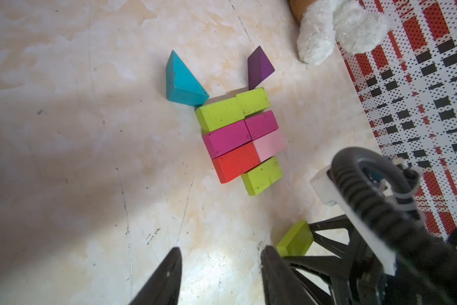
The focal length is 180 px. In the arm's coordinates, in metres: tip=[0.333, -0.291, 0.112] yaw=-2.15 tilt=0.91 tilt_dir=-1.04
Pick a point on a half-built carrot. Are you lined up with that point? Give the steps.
Half-built carrot: at (235, 138)
Going straight down, the gripper lands at: (172, 239)
Gap right in the picture ≈ 0.064 m
Gap up in the picture ≈ 0.106 m
Picture right, in the arm's axes = (cos(yaw), sin(yaw)) = (cos(-2.15), sin(-2.15)) = (-0.547, -0.837)
Picture up, in the arm's axes = (-sin(yaw), cos(yaw)) = (0.837, -0.547)
Move = gap right × picture right + gap up × picture up = 0.064 × (-0.547, -0.837) + 0.106 × (0.837, -0.547) = (0.054, -0.112) m
New position = tip + move = (0.333, -0.291) + (0.054, -0.112) = (0.387, -0.403) m
Distance to move = √(0.054² + (-0.112)²) = 0.124 m
Lined up (within 0.02 m)? 0.124 ≥ 0.02, so no
